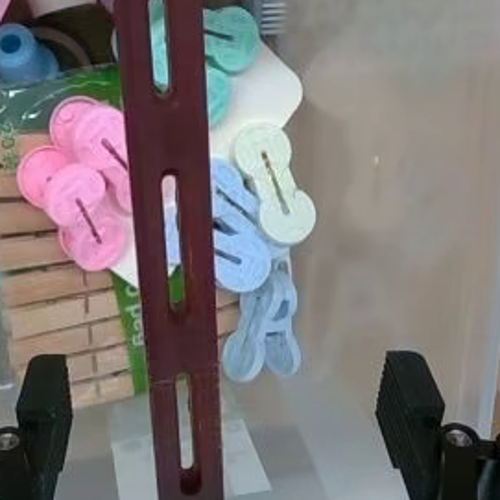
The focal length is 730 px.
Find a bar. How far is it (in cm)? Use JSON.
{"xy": [165, 137], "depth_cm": 16.0}
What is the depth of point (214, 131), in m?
0.308
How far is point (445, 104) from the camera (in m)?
0.343
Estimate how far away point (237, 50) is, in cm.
29.6
